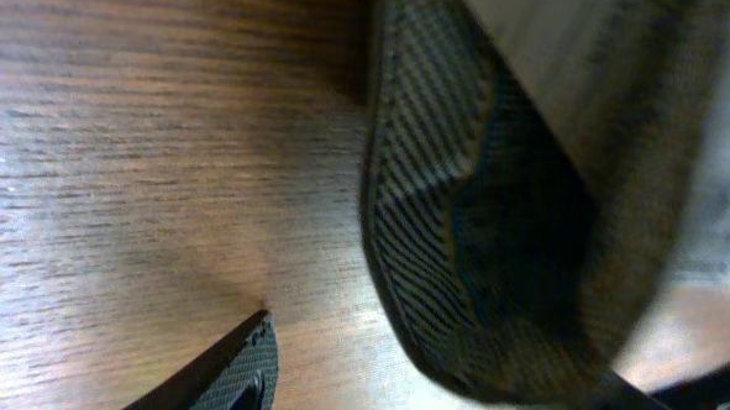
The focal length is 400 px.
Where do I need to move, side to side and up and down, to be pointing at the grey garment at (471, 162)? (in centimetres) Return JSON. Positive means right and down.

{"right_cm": 1.5, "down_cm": -4.4}

